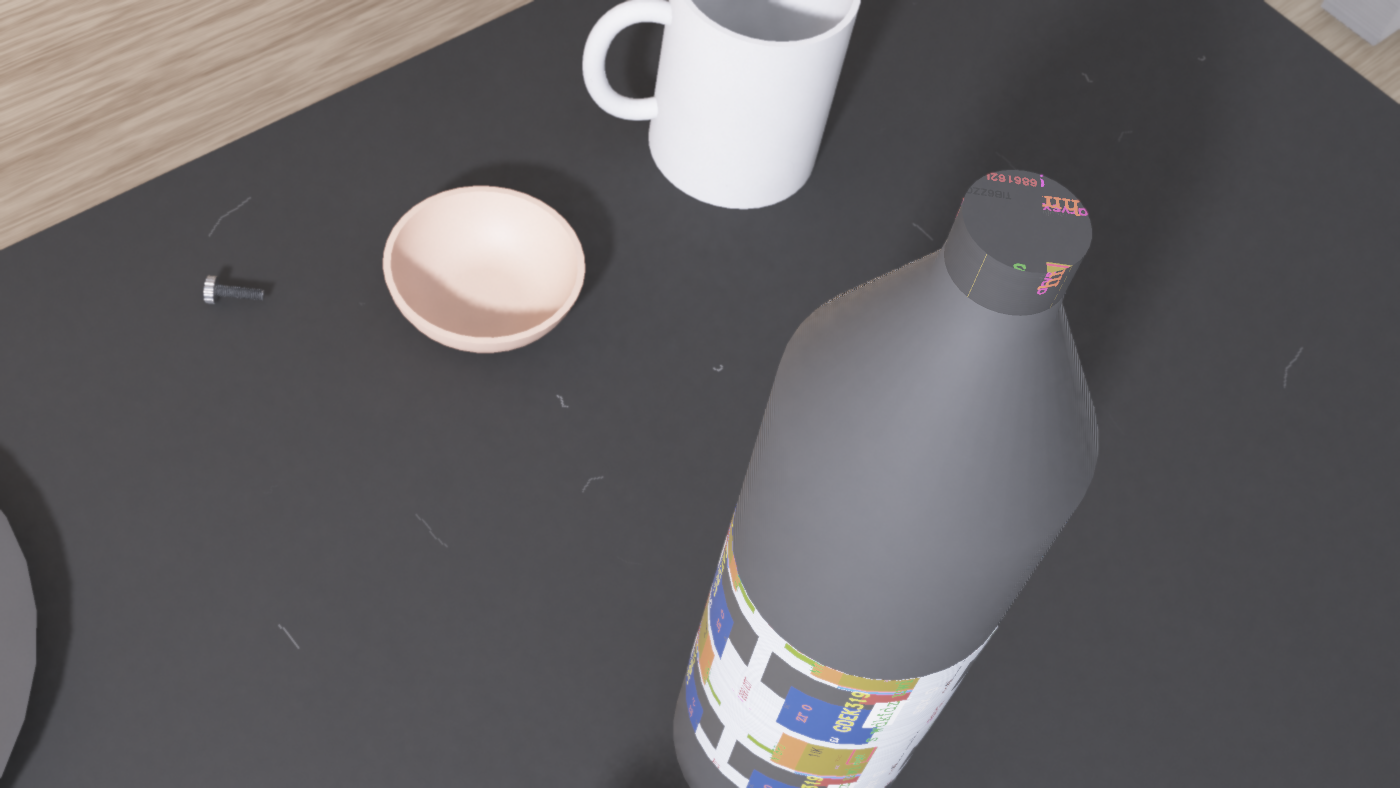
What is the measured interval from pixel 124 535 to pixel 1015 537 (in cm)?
38.1

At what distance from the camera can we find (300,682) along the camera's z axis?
594mm

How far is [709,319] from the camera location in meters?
0.715

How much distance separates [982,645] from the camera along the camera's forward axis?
1.530 feet

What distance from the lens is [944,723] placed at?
2.032 feet

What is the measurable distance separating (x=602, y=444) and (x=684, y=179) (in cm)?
15.1

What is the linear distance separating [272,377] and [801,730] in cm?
29.8

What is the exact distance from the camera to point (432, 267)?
0.702 metres

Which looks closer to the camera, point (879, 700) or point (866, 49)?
point (879, 700)

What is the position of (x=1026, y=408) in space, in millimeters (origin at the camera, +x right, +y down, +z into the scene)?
(78, 3, 375)

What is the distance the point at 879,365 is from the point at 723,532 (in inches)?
11.14

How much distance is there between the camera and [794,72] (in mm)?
682

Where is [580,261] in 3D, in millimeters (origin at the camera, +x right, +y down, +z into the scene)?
(-52, -58, 687)

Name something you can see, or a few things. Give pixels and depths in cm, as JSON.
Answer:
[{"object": "bolt", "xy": [228, 291], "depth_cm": 67.9}, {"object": "bowl", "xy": [483, 268], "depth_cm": 70.9}]

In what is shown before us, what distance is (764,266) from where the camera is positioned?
0.737 m

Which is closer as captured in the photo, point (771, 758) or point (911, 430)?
point (911, 430)

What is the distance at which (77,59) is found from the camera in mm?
639

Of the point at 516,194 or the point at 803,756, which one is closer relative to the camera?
the point at 803,756
